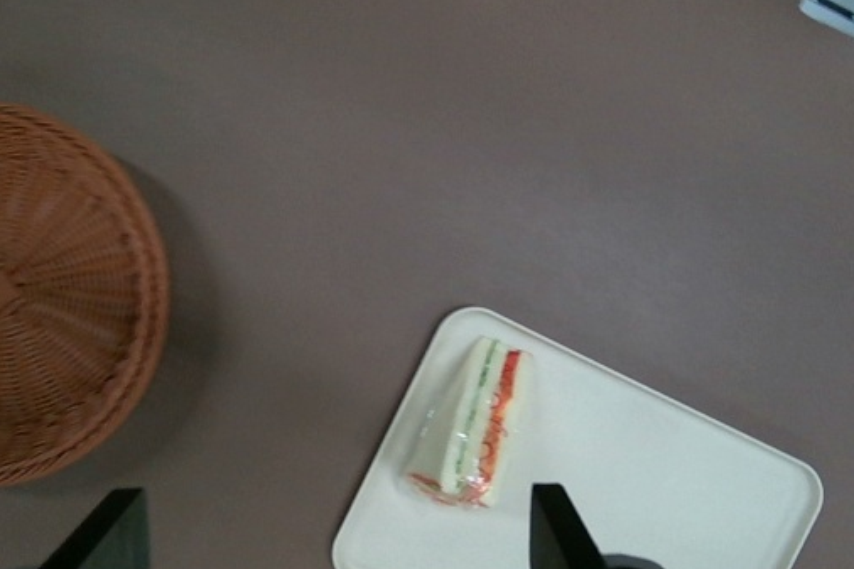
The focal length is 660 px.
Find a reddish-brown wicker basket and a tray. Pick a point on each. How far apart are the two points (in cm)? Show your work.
Reddish-brown wicker basket: pixel (29, 284), depth ≈ 53.0 cm
Tray: pixel (670, 487), depth ≈ 58.0 cm
Difference across the image ≈ 57.0 cm
Depth difference = 58.0 − 53.0 = 5.0 cm
Total distance = √(difference across the image² + depth difference²) = √(57.0² + 5.0²) = 57.2 cm
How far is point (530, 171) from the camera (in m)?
0.567
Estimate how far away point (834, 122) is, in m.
0.577
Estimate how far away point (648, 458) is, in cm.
57.8
